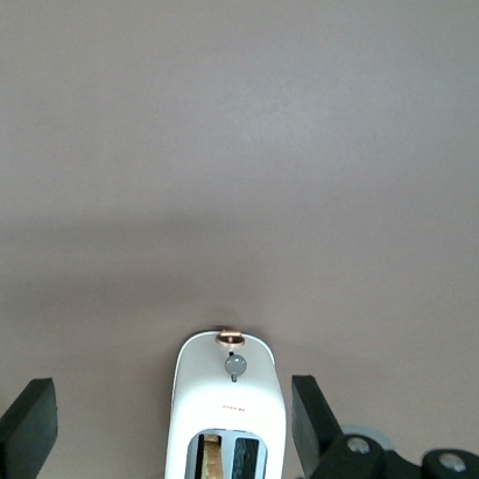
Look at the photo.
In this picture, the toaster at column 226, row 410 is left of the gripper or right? From what I can see, right.
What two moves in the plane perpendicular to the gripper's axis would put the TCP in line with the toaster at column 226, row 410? Move the gripper 1.5 in right and 7.0 in down.
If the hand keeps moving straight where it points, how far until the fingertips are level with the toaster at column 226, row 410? Around 12.0 in to go.
